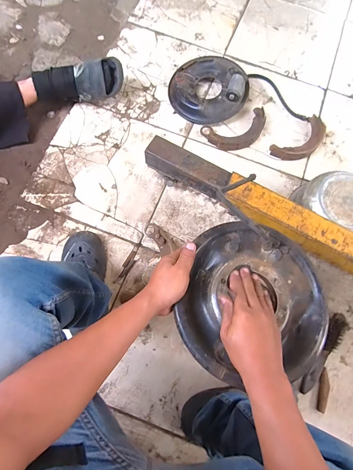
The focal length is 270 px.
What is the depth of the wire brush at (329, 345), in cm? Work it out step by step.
Opposite edges: (342, 314), (302, 394)
Real size across the view: about 23.8 cm
Size in pixels = sqrt((342 - 302)^2 + (394 - 314)^2) = 89 px
Distance = focal length * real size / size in pixels = 270 * 23.8 / 89 = 72.2 cm
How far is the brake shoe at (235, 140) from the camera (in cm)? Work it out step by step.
Opposite edges: (200, 134), (264, 112)
Real size across the view: about 22.7 cm
Size in pixels = sqrt((264 - 200)^2 + (134 - 112)^2) = 68 px
Distance = focal length * real size / size in pixels = 270 * 22.7 / 68 = 90.1 cm
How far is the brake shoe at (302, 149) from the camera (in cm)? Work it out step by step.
Opposite edges: (270, 155), (321, 118)
Real size across the view: about 20.8 cm
Size in pixels = sqrt((321 - 270)^2 + (155 - 118)^2) = 63 px
Distance = focal length * real size / size in pixels = 270 * 20.8 / 63 = 89.1 cm
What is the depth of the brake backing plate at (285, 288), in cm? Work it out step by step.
Opposite edges: (242, 221), (242, 390)
Real size across the view: about 28.2 cm
Size in pixels = 390 - 221 = 169 px
Distance = focal length * real size / size in pixels = 270 * 28.2 / 169 = 45.1 cm
